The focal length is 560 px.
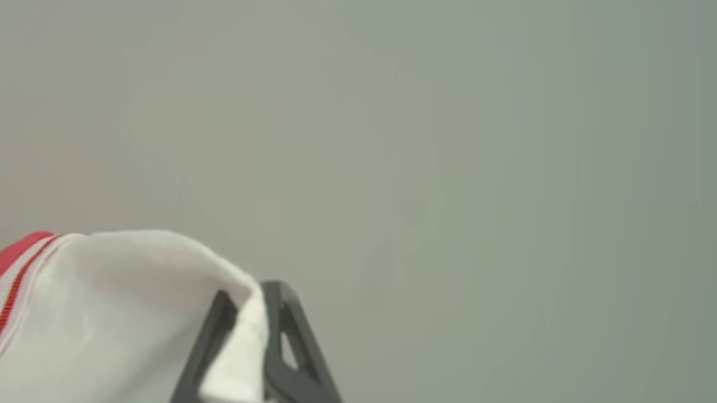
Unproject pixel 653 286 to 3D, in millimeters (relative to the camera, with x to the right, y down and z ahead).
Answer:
(134, 41, 288)

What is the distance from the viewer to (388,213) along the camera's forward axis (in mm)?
285

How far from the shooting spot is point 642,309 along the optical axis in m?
0.287

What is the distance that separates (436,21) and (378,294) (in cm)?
13.5

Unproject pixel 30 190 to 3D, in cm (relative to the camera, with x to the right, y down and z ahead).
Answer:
(-16.9, -0.7, 26.3)

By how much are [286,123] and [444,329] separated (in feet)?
0.417

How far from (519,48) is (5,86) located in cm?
25.7

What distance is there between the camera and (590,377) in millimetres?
280

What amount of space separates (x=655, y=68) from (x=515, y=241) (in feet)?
0.323

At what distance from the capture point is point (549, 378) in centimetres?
27.8

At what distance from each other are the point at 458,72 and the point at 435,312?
4.56 inches

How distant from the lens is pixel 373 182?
28.5 centimetres

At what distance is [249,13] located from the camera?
0.927 ft

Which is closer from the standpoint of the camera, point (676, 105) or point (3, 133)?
point (3, 133)

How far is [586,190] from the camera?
0.942ft

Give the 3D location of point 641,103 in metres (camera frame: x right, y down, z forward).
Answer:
(0.126, -0.043, 0.288)

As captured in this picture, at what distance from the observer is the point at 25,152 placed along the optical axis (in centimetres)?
26.3

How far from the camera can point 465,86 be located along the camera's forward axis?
287mm

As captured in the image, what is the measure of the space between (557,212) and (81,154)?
0.236 meters
